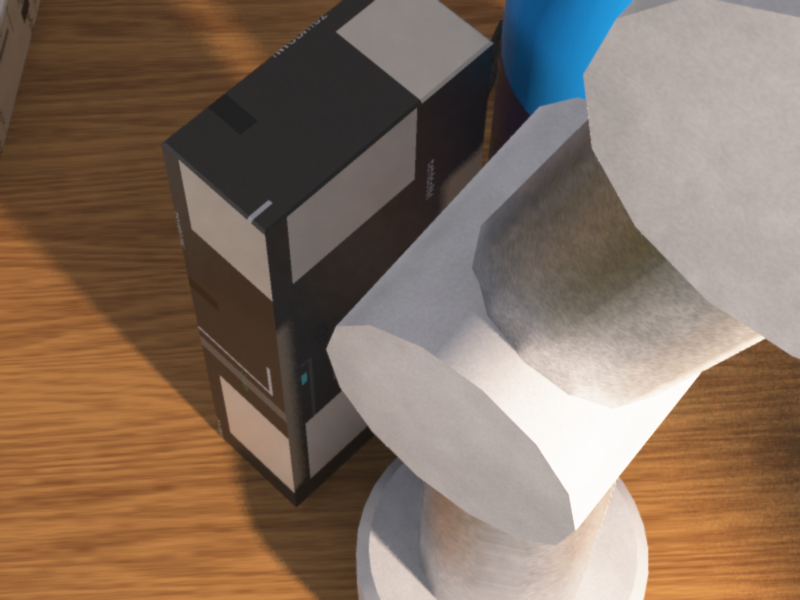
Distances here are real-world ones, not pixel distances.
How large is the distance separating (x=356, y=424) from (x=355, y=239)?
12.0 centimetres

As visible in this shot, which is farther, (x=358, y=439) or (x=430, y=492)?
(x=358, y=439)

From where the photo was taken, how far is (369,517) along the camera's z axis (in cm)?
52.8

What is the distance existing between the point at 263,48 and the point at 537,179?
0.347m

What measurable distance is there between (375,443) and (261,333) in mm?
127

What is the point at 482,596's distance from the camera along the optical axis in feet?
1.594

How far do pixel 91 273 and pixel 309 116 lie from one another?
21.1 cm

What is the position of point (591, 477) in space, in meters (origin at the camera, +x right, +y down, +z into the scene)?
(0.041, 0.038, 0.356)

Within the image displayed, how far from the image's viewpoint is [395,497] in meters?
0.530

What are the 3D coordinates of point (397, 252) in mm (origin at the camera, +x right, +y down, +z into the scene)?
(-1, -14, 479)

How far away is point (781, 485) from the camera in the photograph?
571 millimetres

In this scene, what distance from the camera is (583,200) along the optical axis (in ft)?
0.974

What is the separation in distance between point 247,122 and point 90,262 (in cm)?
20.7

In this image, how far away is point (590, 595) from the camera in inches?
20.27

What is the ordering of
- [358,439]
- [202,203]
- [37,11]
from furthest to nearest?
1. [37,11]
2. [358,439]
3. [202,203]

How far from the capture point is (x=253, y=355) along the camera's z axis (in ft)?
1.575

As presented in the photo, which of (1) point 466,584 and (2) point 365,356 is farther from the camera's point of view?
(1) point 466,584

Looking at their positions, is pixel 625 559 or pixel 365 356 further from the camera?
pixel 625 559

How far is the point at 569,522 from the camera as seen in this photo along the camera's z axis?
14.22 inches

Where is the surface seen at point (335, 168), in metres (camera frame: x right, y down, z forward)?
(-0.016, -0.033, 0.413)

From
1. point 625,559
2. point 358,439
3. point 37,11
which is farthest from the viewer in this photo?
point 37,11

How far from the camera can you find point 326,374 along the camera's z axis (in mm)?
501

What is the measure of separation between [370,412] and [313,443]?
14.2cm
